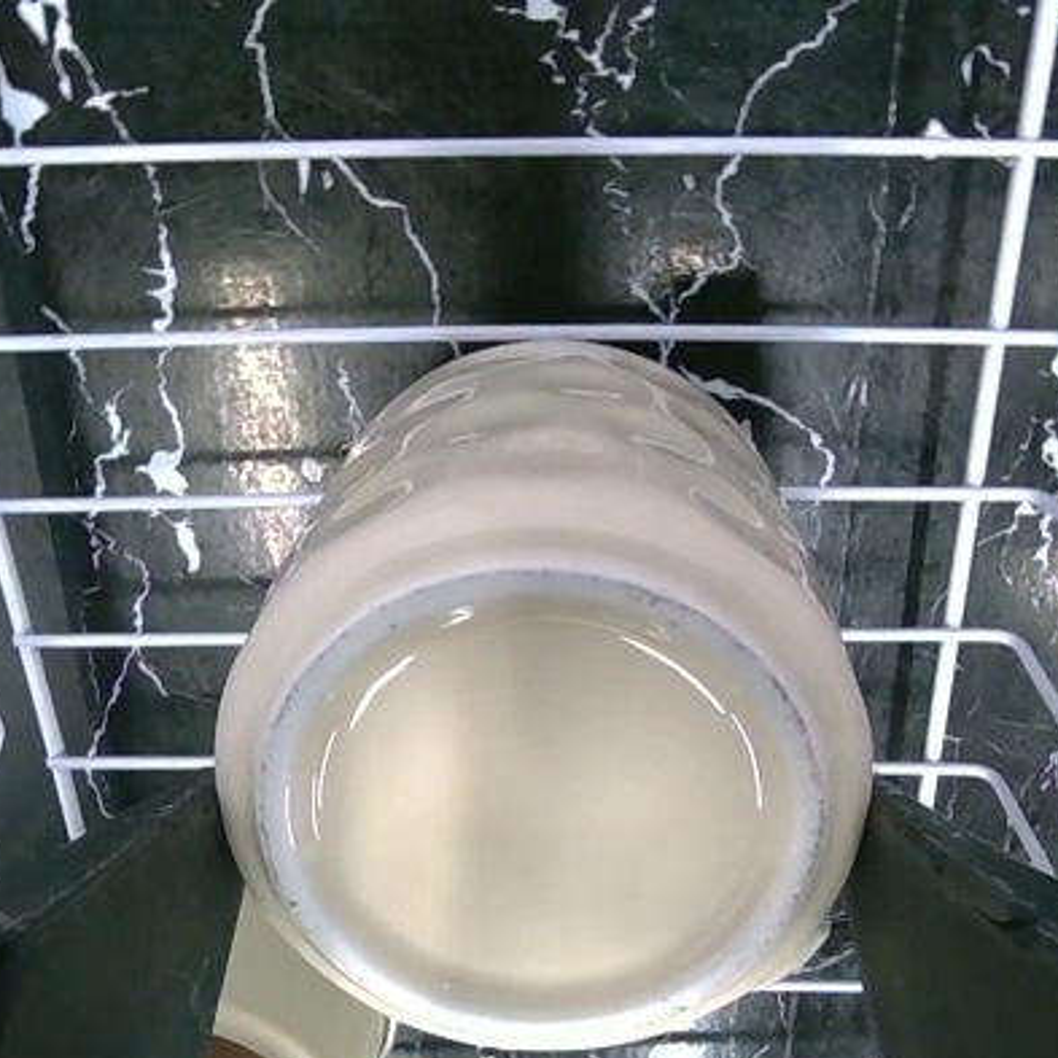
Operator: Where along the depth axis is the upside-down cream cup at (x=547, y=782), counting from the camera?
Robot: 5.1in
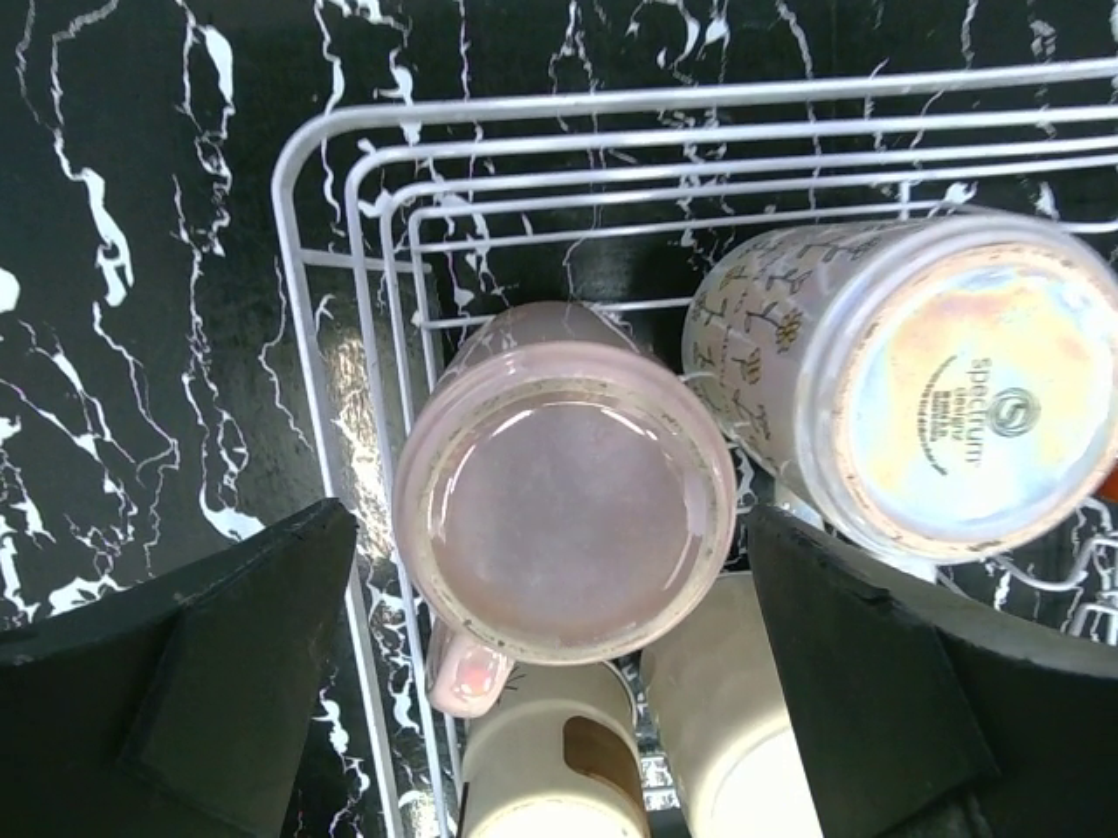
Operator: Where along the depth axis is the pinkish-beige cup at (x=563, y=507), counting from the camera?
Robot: 6.4in
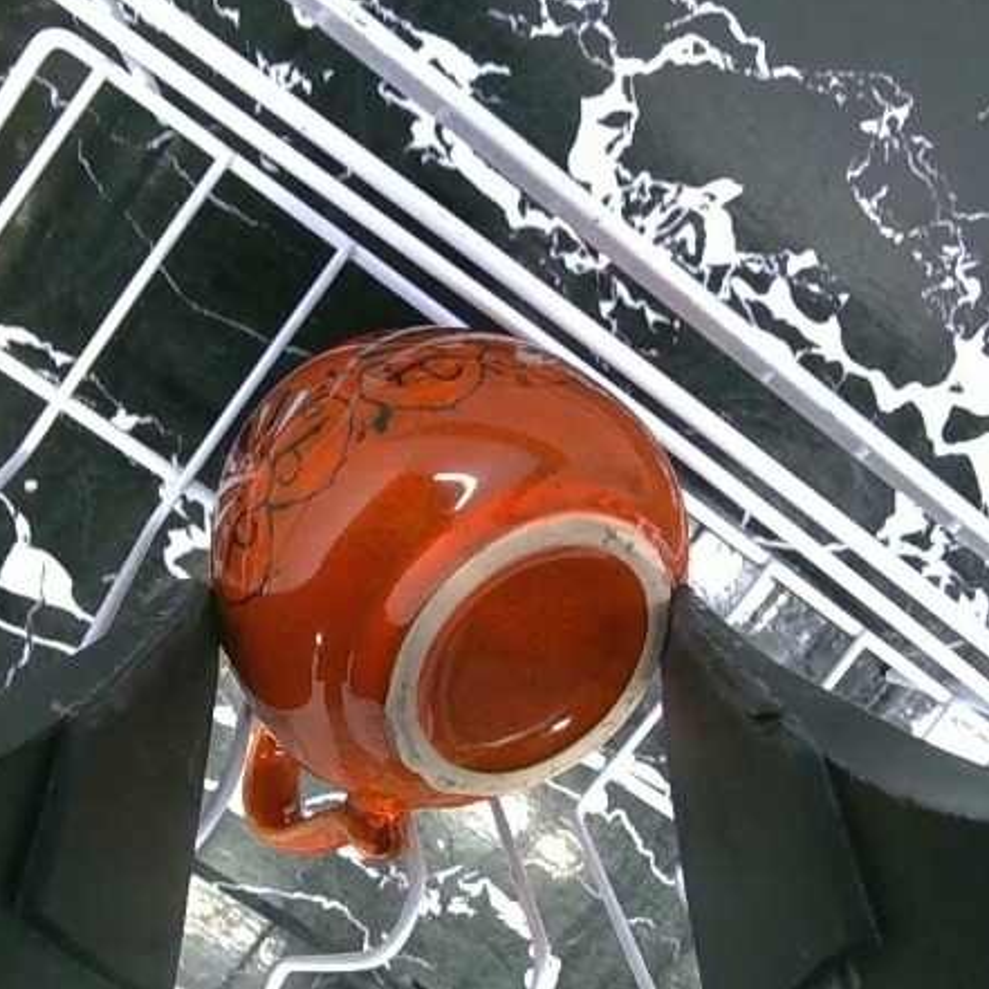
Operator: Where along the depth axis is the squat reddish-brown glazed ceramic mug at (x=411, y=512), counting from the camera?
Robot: 4.7in
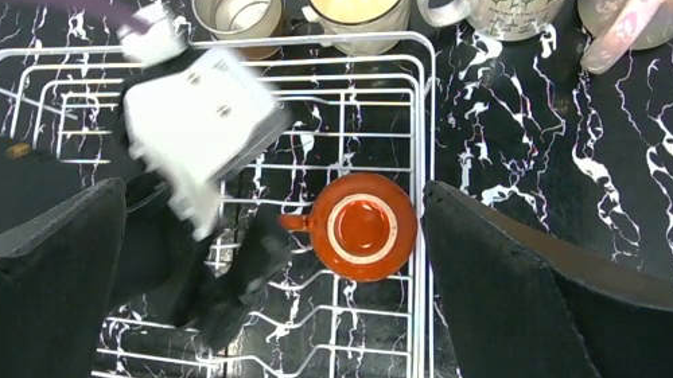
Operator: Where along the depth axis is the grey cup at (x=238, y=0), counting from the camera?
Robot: 20.8in
